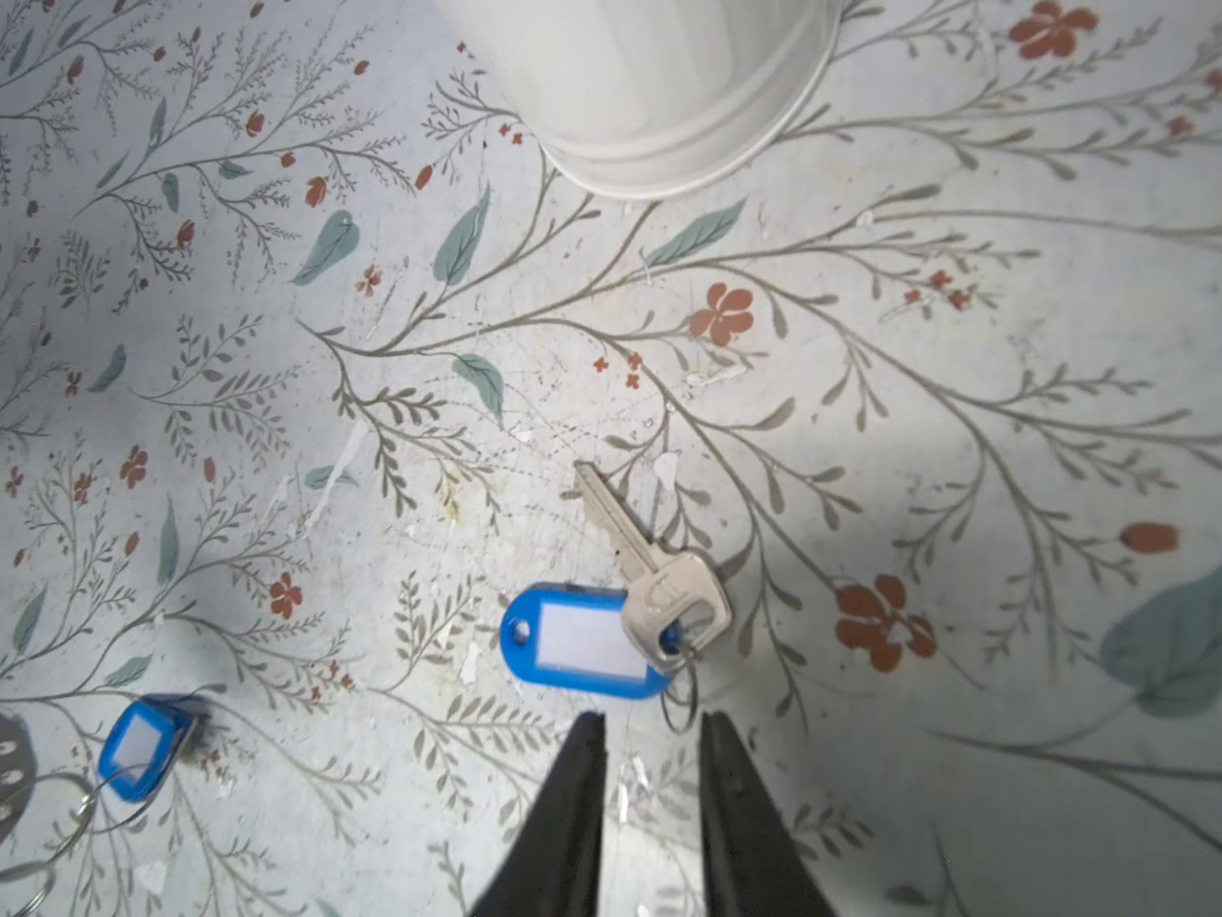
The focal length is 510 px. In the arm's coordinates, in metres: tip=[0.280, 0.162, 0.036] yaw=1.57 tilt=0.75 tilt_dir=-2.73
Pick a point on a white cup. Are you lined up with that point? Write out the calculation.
White cup: at (661, 70)
Going straight down, the gripper lands at: (689, 702)
Offset right in the image ≈ 0.009 m, after correcting for the viewing angle (in raw pixels, the point is left of the landing spot)
Offset up in the image ≈ 0.121 m
Image right, in the arm's axes = (cos(yaw), sin(yaw)) = (cos(1.57), sin(1.57)) = (0.001, 1.000)
Image up, in the arm's axes = (-sin(yaw), cos(yaw)) = (-1.000, 0.001)
Move = offset right × image right + offset up × image up = 0.009 × (0.001, 1.000) + 0.121 × (-1.000, 0.001) = (-0.121, 0.009) m
Target = tip + move = (0.280, 0.162) + (-0.121, 0.009) = (0.159, 0.171) m
Length of the move = √((-0.121)² + 0.009²) = 0.121 m
Lined up (within 0.02 m)? 0.121 ≥ 0.02, so no
